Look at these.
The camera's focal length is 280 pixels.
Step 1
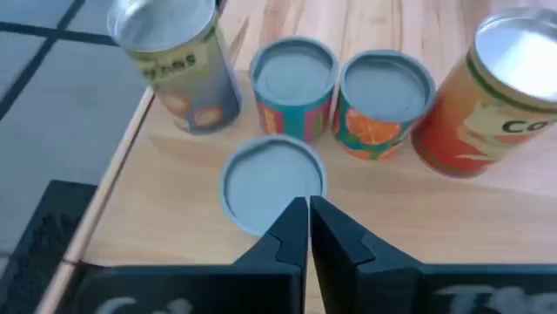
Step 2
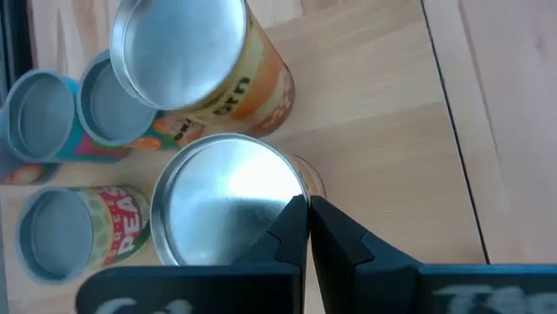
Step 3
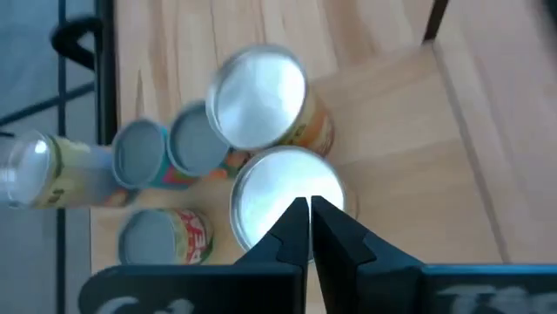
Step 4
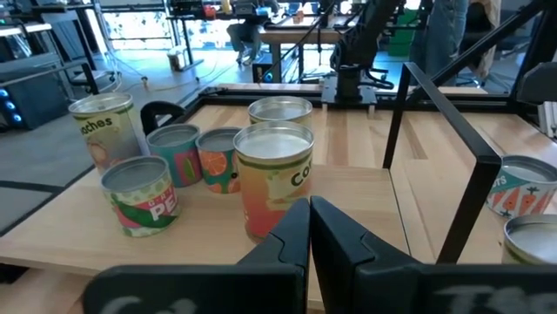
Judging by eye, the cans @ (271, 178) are 21.8 cm from the camera.
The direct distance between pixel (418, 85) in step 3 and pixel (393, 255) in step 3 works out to 21.5 cm.
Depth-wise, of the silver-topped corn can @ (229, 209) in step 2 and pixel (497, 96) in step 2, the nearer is the silver-topped corn can @ (229, 209) in step 2.
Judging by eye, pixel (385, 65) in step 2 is 19.4 cm from the camera.
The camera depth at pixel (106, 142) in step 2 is 17.5 cm.
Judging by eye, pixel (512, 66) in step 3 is 25.4 cm from the camera.
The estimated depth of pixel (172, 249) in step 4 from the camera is 26.5 cm.
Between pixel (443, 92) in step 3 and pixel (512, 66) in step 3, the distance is 8.6 cm.
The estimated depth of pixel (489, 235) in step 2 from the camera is 21.3 cm.
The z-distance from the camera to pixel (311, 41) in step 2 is 20.8 cm.
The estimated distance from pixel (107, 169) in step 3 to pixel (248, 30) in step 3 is 23.0 cm.
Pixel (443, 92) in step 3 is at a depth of 22.9 cm.
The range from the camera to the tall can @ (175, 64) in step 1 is 17.1 cm.
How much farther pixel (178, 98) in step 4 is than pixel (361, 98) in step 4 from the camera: 238.7 cm.
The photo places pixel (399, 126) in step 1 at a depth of 18.5 cm.
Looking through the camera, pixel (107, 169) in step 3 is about 27.4 cm away.
